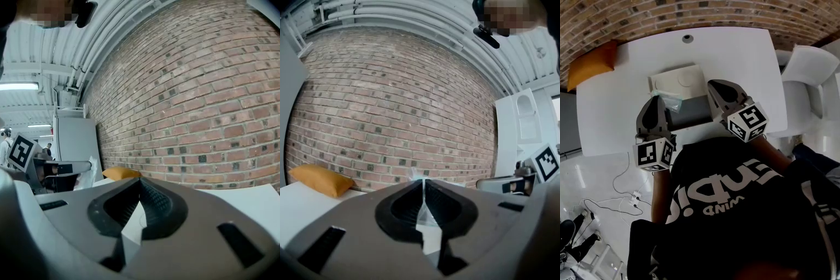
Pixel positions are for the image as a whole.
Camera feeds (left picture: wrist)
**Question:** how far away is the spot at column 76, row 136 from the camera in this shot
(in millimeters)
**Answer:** 890 millimeters

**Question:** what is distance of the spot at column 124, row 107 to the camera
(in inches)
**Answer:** 29.5 inches

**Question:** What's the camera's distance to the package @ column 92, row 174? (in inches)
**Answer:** 6.3 inches

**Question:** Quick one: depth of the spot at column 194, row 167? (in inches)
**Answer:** 16.2 inches

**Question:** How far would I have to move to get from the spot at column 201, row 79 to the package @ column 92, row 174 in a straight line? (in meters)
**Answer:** 0.622 meters

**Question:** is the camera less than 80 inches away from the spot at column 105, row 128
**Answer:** yes

